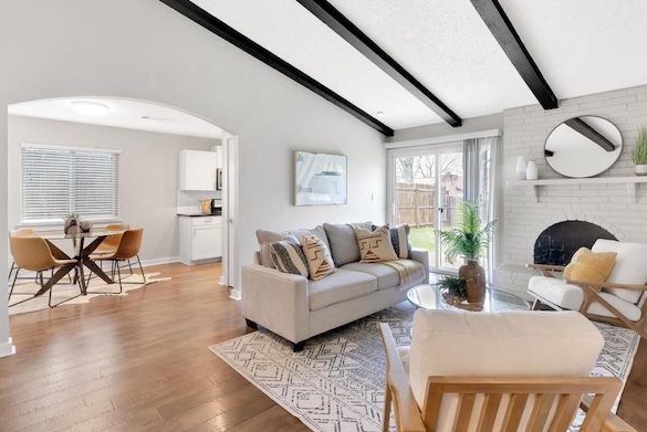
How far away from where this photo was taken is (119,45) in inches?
127

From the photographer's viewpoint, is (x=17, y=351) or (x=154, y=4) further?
(x=154, y=4)

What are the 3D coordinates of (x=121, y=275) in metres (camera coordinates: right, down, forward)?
(-3.12, 0.92, 5.36)

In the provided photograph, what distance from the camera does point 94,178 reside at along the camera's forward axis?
5611 millimetres

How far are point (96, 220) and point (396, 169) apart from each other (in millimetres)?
5059

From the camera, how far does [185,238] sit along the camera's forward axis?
6.29m

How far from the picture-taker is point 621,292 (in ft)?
10.0

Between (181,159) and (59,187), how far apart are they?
1885 millimetres

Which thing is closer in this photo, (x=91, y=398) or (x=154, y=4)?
(x=91, y=398)

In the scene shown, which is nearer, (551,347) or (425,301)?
(551,347)

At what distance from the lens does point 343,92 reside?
190 inches

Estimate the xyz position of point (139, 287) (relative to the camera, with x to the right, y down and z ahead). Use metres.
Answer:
(-2.47, 0.96, 4.67)

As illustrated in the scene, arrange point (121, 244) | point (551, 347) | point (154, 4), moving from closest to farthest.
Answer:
1. point (551, 347)
2. point (154, 4)
3. point (121, 244)

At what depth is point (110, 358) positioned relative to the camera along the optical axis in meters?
2.70

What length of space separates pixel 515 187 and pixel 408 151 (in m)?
1.86

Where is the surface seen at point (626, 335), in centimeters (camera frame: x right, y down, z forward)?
(277, 109, 319)

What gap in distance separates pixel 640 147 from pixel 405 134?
10.0 feet

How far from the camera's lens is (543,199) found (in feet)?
13.9

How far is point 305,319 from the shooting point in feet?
9.22

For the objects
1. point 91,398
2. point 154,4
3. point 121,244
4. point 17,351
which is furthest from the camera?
point 121,244

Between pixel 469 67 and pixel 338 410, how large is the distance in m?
3.52

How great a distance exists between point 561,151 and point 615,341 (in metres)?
2.12

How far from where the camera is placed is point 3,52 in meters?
2.65
